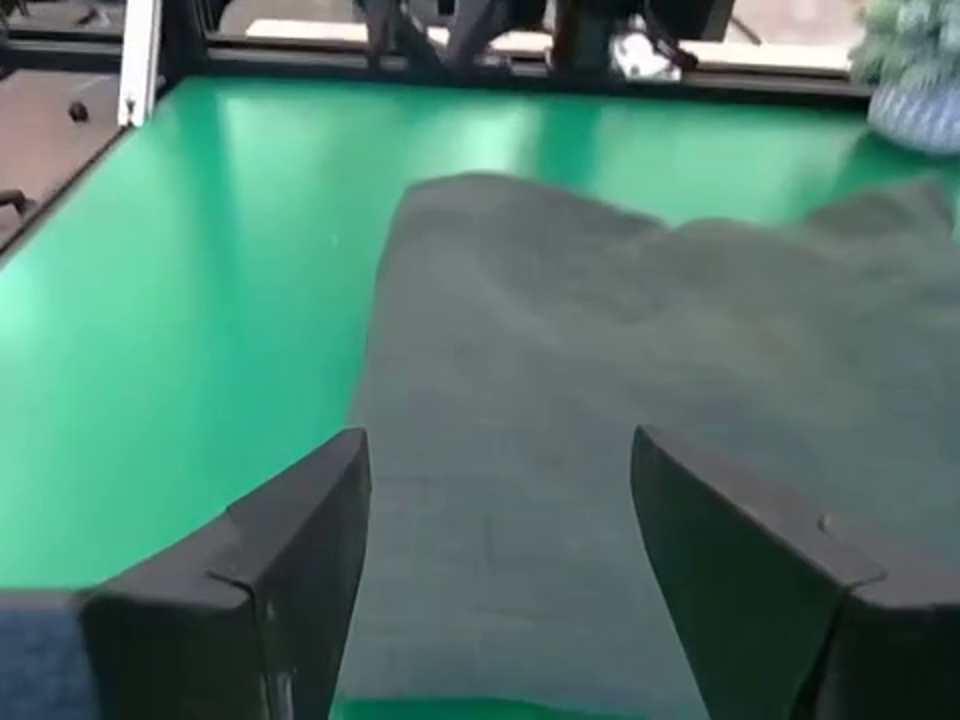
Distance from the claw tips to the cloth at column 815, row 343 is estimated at 21.7 cm.
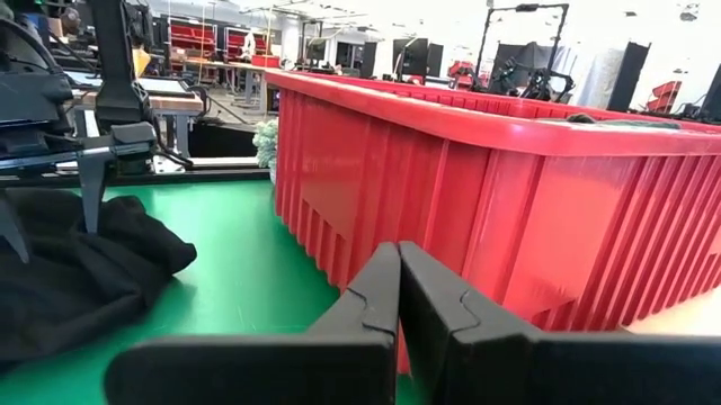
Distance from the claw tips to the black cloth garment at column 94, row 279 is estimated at 31.3 cm.
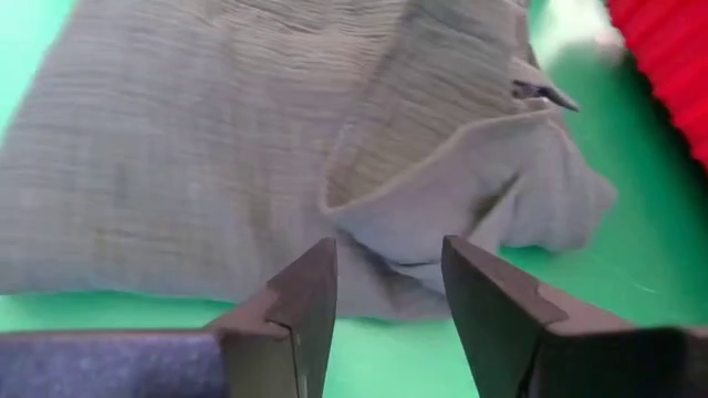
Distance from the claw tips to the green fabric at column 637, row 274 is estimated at 23.4 cm.
